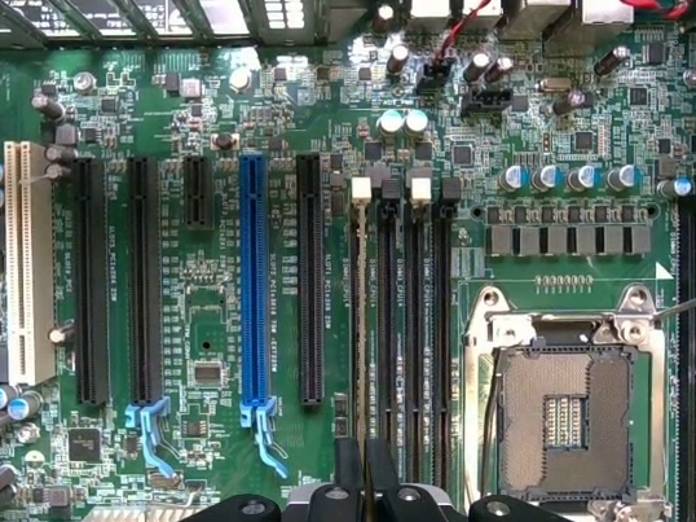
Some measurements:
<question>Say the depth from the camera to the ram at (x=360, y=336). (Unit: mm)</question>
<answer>Roughly 191 mm.</answer>
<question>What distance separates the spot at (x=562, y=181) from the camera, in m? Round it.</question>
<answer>Roughly 0.20 m.</answer>
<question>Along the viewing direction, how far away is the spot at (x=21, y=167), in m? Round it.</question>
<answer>Roughly 0.17 m.</answer>
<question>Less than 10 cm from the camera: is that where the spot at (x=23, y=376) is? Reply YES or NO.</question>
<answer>NO.</answer>
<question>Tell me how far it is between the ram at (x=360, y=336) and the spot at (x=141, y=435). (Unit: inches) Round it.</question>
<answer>Roughly 4 in.</answer>
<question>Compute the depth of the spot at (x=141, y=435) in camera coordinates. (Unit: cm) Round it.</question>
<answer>Roughly 19 cm.</answer>
